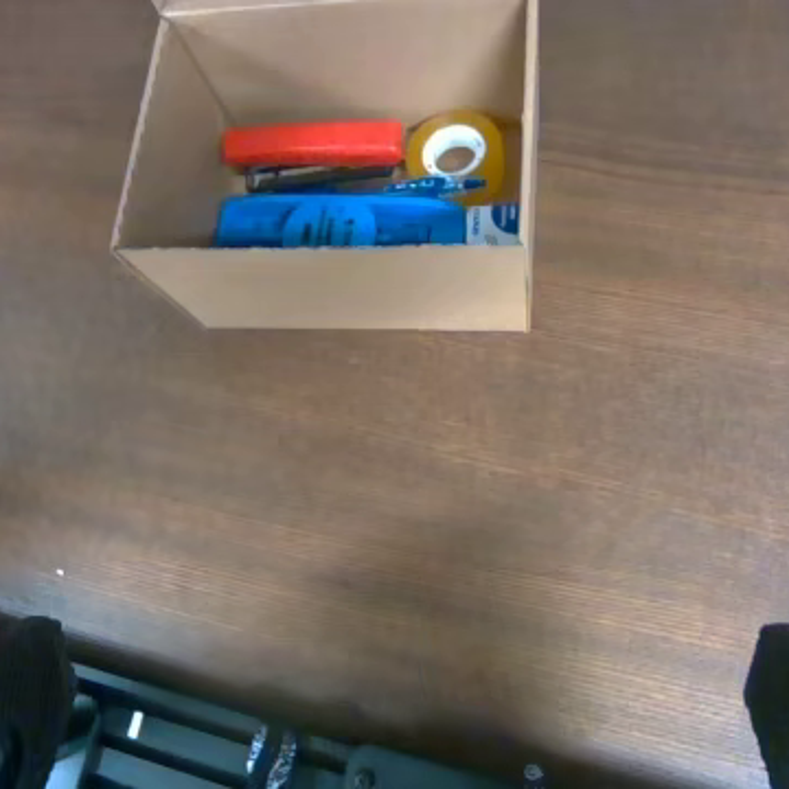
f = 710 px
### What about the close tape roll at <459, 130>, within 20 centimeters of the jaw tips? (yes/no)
no

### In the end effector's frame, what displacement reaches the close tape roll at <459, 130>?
2.5 centimeters right, 3.8 centimeters up and 36.6 centimeters forward

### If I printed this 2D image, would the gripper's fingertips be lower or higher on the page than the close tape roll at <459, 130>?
lower

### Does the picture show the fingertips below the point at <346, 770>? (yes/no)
no

